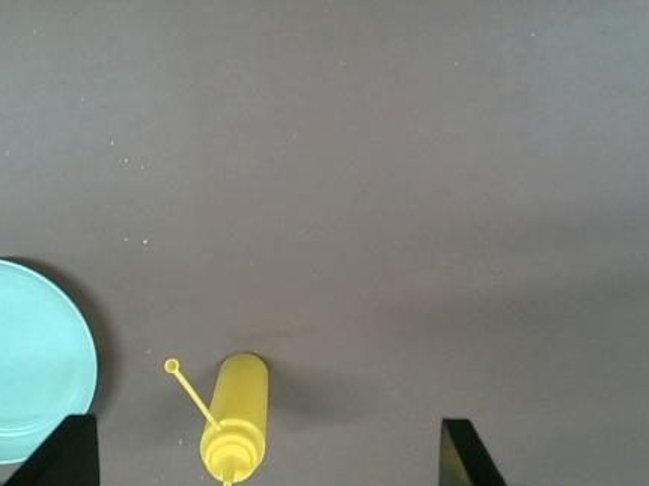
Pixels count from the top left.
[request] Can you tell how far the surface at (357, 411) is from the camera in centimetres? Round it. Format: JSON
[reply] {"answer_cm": 57}
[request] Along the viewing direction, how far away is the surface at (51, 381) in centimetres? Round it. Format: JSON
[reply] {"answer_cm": 56}
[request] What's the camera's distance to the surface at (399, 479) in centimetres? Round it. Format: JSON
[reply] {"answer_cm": 59}
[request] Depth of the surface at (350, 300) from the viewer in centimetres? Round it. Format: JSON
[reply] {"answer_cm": 55}
